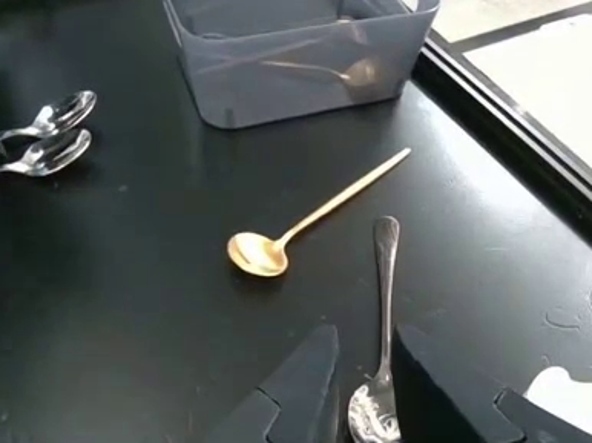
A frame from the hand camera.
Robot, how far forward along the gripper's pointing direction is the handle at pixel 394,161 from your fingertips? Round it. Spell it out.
twelve inches
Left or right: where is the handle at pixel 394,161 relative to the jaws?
right
